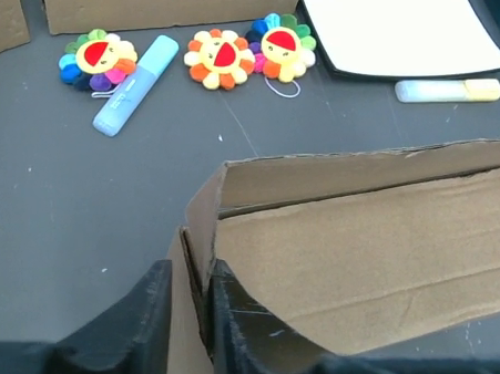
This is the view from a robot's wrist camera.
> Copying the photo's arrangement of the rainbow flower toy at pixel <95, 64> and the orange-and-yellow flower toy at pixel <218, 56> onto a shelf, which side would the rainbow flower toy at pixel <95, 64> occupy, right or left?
left
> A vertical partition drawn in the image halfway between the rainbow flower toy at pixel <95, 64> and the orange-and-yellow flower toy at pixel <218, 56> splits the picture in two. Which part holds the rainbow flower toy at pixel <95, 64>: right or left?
left
